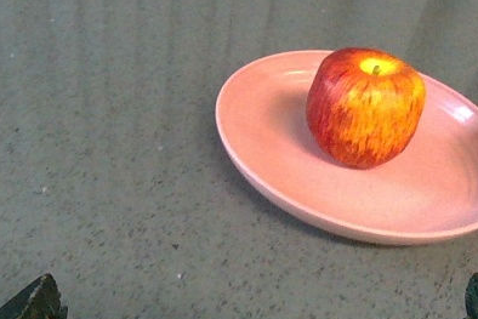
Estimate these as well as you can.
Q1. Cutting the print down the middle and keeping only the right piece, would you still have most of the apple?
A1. yes

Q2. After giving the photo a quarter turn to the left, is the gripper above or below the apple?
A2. below

